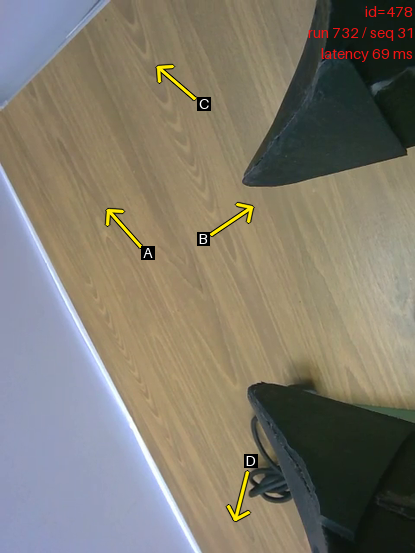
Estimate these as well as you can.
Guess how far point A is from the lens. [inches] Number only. 17.0
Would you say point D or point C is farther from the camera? point D
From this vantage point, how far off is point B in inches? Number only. 13.4
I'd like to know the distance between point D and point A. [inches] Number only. 20.6
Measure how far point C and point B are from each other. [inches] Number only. 6.5
